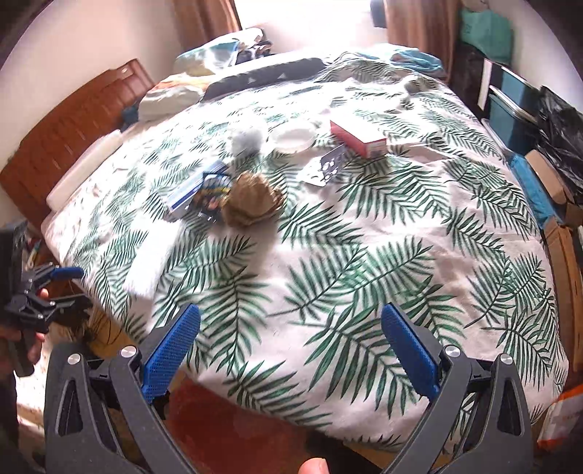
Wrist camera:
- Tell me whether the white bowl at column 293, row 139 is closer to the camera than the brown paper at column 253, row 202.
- No.
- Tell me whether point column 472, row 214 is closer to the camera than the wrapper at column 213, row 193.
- Yes.
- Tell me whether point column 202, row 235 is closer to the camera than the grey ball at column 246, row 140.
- Yes.
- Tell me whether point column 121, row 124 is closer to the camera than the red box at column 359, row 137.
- No.
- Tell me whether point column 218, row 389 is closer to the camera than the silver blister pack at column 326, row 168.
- Yes.
